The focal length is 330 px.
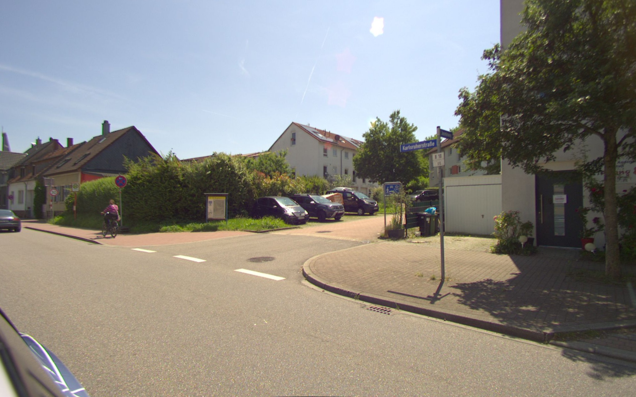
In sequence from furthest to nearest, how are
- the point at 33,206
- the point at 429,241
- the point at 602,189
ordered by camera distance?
the point at 33,206, the point at 429,241, the point at 602,189

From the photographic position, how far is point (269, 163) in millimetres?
29072

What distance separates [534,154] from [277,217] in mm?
14182

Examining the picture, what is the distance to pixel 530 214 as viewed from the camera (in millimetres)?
9450

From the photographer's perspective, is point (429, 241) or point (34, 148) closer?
point (429, 241)

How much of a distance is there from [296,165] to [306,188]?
2677cm

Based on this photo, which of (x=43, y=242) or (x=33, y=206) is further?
(x=33, y=206)

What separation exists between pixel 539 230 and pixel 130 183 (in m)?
18.4

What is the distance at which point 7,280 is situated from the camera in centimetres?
659

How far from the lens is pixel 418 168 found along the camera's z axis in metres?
41.8

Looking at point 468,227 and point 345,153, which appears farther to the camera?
point 345,153

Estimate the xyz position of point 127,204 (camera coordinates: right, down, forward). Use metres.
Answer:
(-10.09, 0.39, 18.00)

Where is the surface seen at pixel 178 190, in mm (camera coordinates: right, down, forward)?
(-7278, -345, 17821)

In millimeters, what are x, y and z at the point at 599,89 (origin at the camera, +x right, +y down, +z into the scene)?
(3991, -1455, 4599)

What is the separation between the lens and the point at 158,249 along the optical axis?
11.3 metres

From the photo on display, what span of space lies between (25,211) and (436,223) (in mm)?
48030

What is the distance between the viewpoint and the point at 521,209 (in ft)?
31.5

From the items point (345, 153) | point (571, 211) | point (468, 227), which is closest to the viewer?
point (571, 211)

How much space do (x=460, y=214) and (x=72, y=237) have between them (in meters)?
18.4

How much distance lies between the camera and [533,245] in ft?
28.3

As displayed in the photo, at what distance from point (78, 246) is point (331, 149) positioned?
40.8 m

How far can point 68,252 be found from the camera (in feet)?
35.6

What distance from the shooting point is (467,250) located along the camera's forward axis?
908 cm
